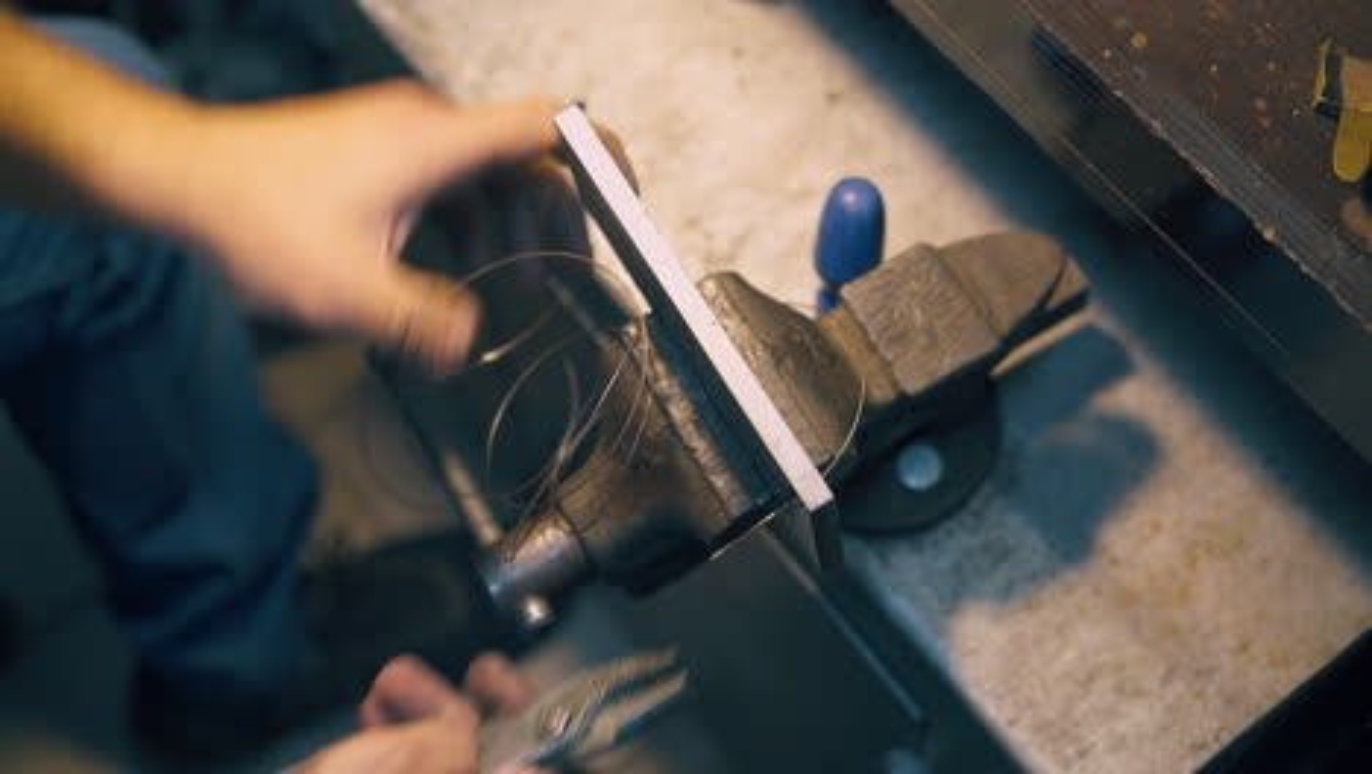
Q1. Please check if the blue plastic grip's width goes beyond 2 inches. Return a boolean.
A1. false

